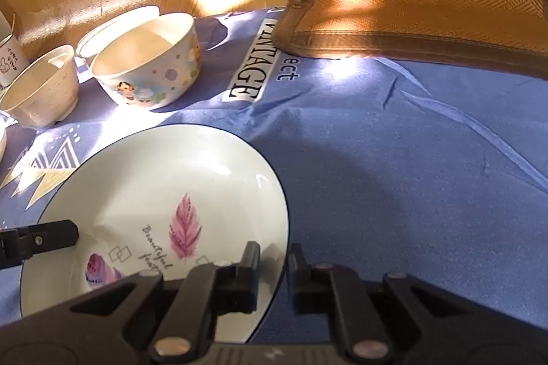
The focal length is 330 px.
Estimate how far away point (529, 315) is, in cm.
13.7
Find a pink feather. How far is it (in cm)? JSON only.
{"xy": [185, 229], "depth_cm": 18.0}
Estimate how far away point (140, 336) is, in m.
0.065
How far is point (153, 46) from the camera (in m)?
0.344
